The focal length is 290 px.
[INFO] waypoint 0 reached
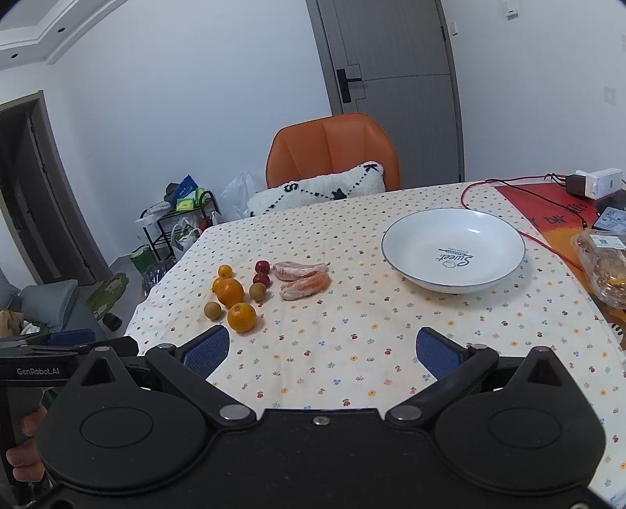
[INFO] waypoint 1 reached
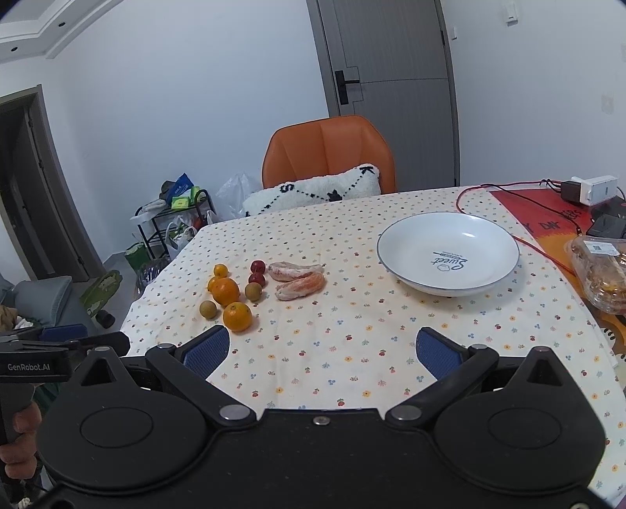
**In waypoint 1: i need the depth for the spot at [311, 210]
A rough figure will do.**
It's about 0.7 metres away.

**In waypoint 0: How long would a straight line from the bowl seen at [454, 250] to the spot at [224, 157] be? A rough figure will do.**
Estimated: 1.9 metres.

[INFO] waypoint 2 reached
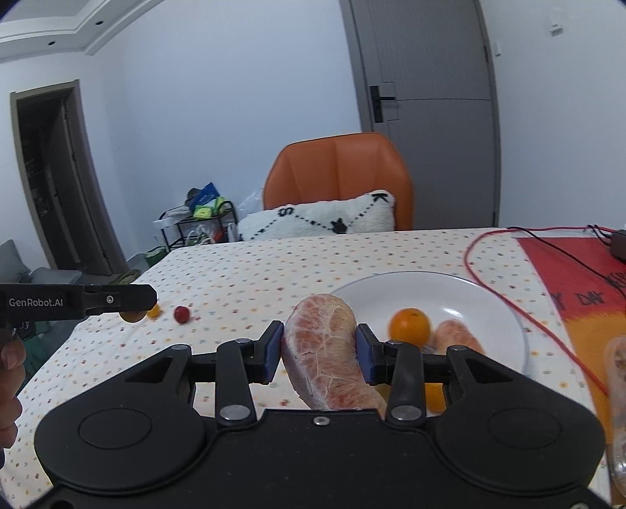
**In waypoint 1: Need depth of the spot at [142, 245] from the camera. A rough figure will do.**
Close to 2.1 metres.

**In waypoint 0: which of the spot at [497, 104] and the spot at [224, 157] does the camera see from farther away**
The spot at [224, 157], I'd say.

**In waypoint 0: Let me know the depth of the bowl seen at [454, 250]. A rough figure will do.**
Close to 0.4 metres.

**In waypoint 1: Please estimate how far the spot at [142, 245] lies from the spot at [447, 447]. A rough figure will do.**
They're about 2.5 metres apart.

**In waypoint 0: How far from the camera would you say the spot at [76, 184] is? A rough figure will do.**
About 1.9 metres.

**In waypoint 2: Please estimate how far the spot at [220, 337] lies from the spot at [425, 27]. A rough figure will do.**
Approximately 1.9 metres.

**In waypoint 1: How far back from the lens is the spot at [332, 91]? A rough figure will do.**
About 1.7 metres from the camera.

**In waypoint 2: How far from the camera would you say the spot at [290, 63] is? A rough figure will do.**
I'd say 1.6 metres.

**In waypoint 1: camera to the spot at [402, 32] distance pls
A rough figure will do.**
1.4 metres from the camera.

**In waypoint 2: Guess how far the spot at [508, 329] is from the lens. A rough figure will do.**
About 0.2 metres from the camera.

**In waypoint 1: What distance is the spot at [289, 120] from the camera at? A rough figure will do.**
About 1.8 metres.

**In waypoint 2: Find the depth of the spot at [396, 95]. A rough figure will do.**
1.5 metres from the camera.

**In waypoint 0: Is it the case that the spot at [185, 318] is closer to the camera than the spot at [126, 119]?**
Yes.

